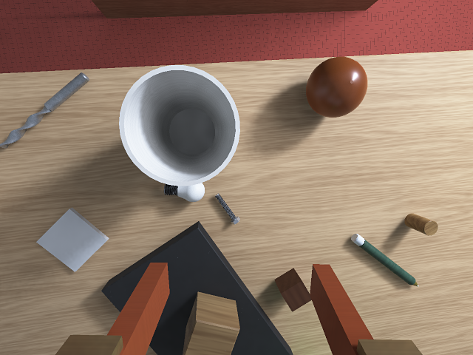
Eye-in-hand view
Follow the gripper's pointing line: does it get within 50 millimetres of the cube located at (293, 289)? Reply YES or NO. NO
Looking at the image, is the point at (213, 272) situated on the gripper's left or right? left
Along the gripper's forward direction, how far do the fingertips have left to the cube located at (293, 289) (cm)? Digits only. 9.9
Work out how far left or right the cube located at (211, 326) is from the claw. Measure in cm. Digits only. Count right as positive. -2.6
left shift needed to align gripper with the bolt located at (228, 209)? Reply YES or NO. YES
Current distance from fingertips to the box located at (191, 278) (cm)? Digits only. 12.9
